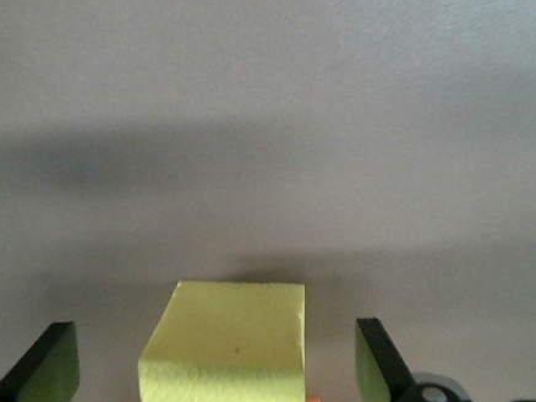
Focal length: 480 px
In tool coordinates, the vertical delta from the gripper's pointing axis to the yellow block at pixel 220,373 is 0.5 inches down.
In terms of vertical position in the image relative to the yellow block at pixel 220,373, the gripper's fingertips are further up.
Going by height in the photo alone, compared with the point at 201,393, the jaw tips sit higher.
